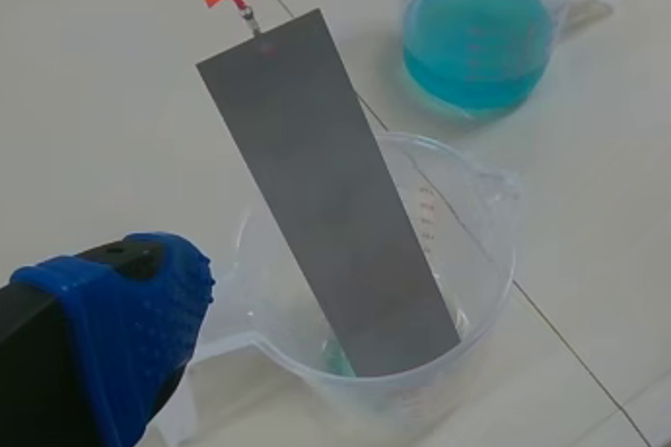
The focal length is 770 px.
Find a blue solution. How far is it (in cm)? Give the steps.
Pixel: (479, 45)
Endpoints: (403, 40), (550, 55)
Span in pixels = √((550 - 403)² + (55 - 40)²) = 148 px
Real span ≈ 7.4 cm
Distance = focal length × real span / span in pixels = 770 × 7.4 / 148 = 38.5 cm
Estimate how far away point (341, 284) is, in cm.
28.5
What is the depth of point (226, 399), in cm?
31.3
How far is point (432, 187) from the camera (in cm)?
36.7
